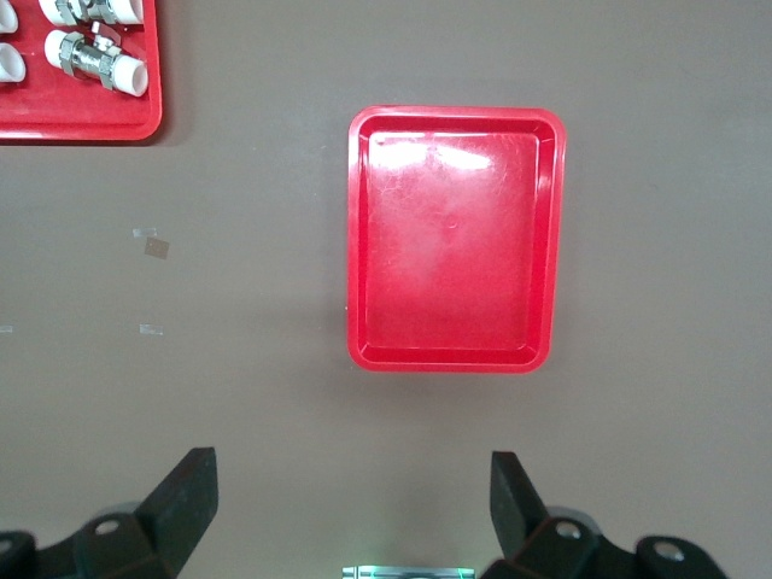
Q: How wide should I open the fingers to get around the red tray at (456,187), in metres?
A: Looks like 0.260 m.
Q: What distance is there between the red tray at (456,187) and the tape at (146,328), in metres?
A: Roughly 0.458 m in a straight line.
